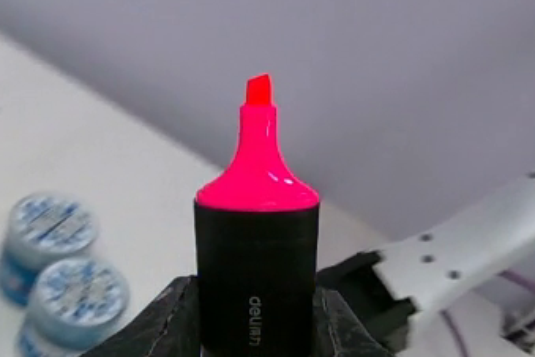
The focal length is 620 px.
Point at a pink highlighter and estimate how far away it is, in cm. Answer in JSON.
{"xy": [258, 212], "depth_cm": 13.2}
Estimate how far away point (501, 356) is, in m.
0.74
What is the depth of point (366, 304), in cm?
44.7
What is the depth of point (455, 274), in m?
0.46
